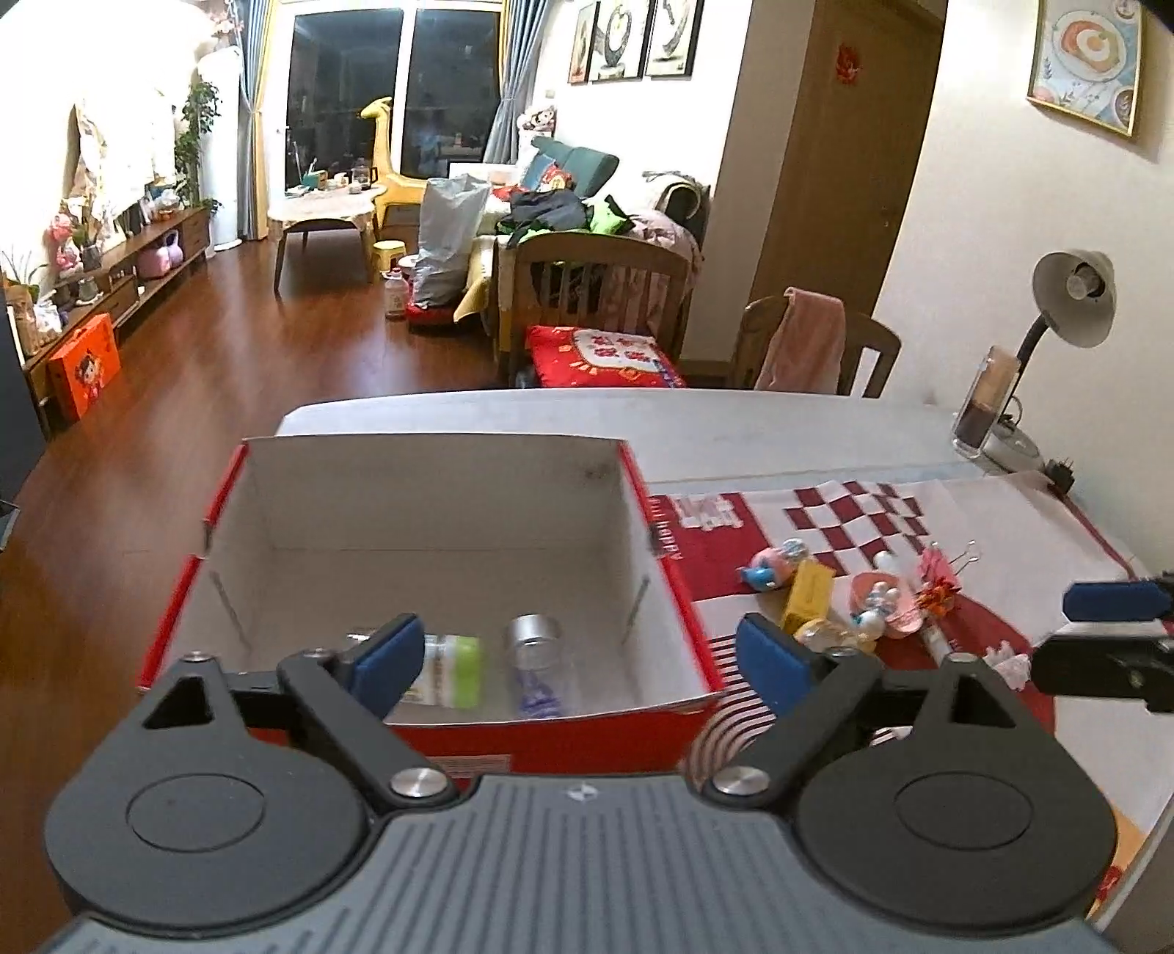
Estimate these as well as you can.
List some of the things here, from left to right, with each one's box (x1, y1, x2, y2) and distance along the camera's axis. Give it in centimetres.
red and white box: [140, 434, 722, 777]; 39.3 cm
yellow giraffe toy: [360, 97, 426, 229]; 360.3 cm
clear bottle: [383, 267, 411, 321]; 247.4 cm
clear bottle: [506, 615, 577, 719]; 32.7 cm
wooden chair: [508, 233, 690, 382]; 173.9 cm
red cushion: [527, 326, 686, 387]; 118.7 cm
red and white tablecloth: [655, 475, 1174, 832]; 54.5 cm
wooden chair: [726, 296, 902, 398]; 106.7 cm
pink towel: [756, 288, 846, 394]; 112.7 cm
yellow box: [781, 559, 835, 636]; 39.2 cm
pink bowl: [850, 571, 922, 639]; 40.4 cm
clear bottle: [953, 346, 1020, 459]; 64.3 cm

